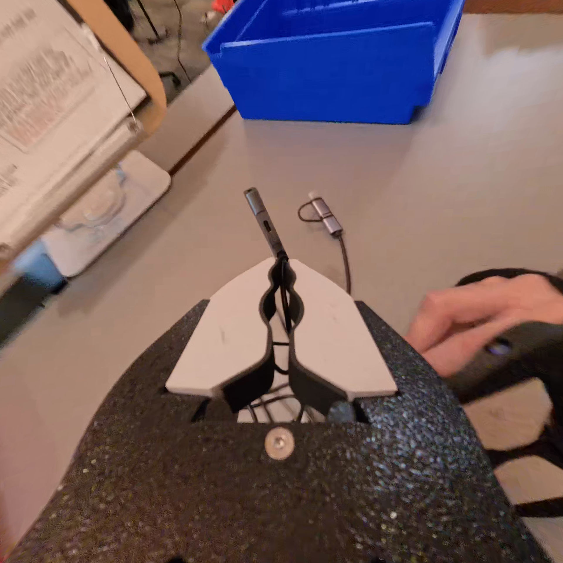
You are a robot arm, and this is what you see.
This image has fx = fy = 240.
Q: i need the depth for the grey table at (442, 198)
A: 254 millimeters
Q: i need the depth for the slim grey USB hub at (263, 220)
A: 153 millimeters
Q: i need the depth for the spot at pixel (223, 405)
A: 59 millimeters
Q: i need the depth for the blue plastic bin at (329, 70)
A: 279 millimeters
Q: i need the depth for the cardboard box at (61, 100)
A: 249 millimeters
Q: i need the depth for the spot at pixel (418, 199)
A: 261 millimeters
